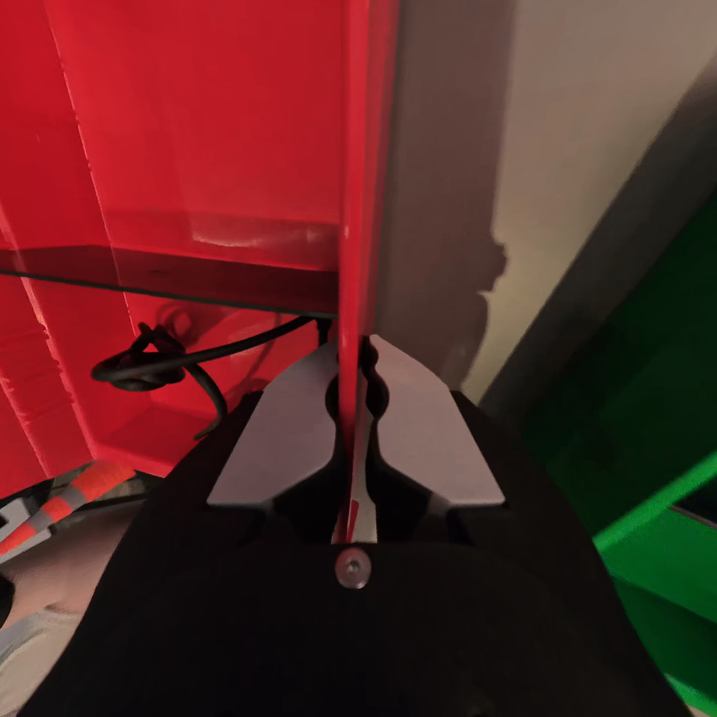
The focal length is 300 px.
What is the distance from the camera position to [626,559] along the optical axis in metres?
0.209

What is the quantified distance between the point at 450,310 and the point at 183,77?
180mm

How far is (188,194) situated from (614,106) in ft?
0.671

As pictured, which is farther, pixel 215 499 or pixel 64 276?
pixel 64 276

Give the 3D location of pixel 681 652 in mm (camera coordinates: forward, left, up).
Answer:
(190, -204, -185)

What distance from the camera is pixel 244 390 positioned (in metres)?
0.222

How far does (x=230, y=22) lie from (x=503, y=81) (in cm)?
12.4

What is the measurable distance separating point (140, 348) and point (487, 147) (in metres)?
0.224

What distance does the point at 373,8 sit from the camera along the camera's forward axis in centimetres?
6.5

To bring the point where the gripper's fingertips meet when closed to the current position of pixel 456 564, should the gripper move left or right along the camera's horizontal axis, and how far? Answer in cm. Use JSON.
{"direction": "right", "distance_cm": 1.8}

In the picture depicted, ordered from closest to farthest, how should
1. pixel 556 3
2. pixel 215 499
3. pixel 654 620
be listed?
1. pixel 215 499
2. pixel 556 3
3. pixel 654 620

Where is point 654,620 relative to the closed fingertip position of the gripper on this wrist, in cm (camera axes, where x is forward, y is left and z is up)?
(5.6, -19.9, -18.2)

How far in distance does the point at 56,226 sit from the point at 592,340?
0.999 ft

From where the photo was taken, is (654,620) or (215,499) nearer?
(215,499)

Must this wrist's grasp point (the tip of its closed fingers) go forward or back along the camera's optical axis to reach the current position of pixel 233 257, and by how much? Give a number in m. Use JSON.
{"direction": "forward", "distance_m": 0.036}

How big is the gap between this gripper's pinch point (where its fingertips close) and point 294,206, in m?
0.082

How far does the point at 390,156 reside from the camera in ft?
0.495

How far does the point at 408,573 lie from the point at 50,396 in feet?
0.800

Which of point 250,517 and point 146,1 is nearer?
point 250,517

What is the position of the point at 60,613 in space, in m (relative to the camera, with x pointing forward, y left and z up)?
(0.428, 0.425, -0.363)

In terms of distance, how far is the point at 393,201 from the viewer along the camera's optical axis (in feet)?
0.522

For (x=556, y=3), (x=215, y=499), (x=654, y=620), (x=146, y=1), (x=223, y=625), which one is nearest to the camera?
(x=223, y=625)

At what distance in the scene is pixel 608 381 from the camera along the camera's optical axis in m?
0.124

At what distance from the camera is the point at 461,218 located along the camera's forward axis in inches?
6.01

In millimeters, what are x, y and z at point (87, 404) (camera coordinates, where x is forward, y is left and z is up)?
(205, 185, -31)

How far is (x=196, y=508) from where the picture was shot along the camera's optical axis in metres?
0.063

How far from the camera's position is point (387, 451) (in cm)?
7.5
